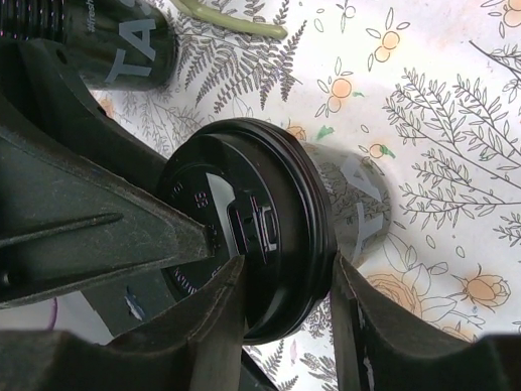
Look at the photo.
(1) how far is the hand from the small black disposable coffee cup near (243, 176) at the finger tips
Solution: 1.5 in
